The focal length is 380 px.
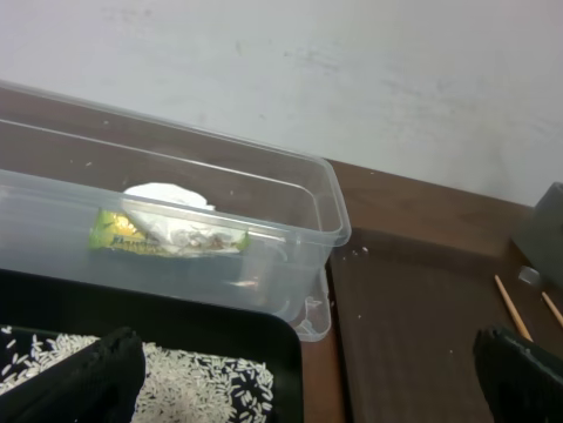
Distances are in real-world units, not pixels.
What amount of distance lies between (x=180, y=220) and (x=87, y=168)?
0.16 m

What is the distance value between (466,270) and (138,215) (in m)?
0.37

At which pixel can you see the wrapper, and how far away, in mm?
(170, 239), 248 mm

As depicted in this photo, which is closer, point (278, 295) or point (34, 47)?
point (278, 295)

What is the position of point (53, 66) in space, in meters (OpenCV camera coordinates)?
(-0.308, -0.196, 0.536)

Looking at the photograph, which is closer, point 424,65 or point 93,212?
point 93,212

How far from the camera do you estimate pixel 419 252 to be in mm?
445

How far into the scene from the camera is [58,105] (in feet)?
1.06

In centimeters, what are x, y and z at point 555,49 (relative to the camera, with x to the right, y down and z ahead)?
(40.7, -24.0, 53.3)

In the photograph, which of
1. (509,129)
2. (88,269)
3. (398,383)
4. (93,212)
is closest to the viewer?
(93,212)

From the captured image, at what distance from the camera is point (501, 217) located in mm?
598

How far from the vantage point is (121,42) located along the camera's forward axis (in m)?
0.52

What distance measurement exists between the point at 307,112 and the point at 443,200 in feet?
0.85

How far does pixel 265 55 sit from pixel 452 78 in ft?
0.91

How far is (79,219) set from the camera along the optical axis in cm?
23.7

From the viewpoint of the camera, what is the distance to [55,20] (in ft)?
1.66

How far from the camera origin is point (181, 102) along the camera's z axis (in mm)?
565

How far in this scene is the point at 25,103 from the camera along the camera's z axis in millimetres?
320
